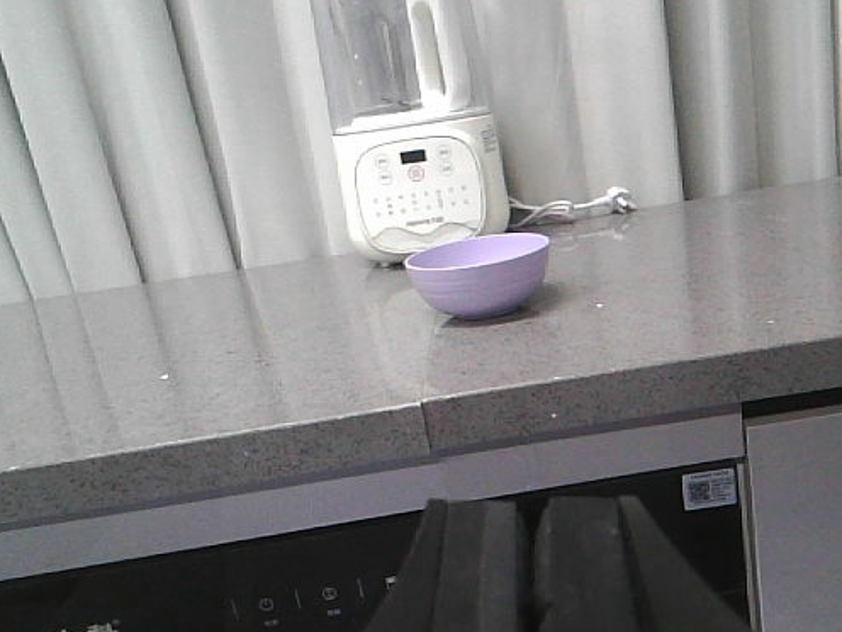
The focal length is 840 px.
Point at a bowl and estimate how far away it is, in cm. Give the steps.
Position in the image: (481, 277)
Endpoints: (414, 287), (545, 268)
Span in pixels = sqrt((545 - 414)**2 + (287 - 268)**2) = 132 px
Actual span ~ 11.6 cm
Depth = focal length * actual span / span in pixels = 840 * 11.6 / 132 = 73.8 cm
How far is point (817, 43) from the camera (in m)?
1.16
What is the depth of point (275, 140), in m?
1.16
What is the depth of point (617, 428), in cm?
60.1
